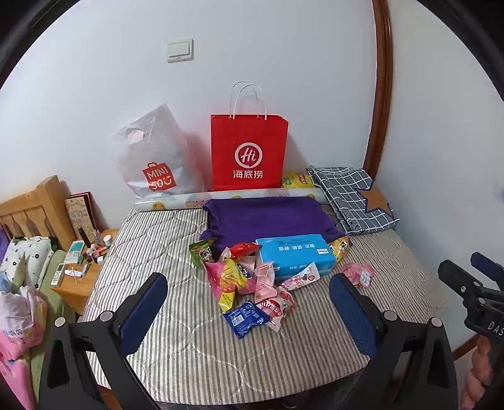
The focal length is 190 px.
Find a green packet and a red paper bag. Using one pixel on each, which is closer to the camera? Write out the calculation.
Green packet: pixel (200, 251), depth: about 35.7 cm
Red paper bag: pixel (249, 151), depth: about 57.0 cm
Depths: 35.7 < 57.0
Answer: green packet
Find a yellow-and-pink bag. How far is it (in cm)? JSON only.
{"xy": [227, 278], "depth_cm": 32.4}
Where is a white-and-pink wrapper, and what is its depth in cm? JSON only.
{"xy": [301, 278], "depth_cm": 34.8}
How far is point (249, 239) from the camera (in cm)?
48.1
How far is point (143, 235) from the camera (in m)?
0.482
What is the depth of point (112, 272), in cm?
35.9
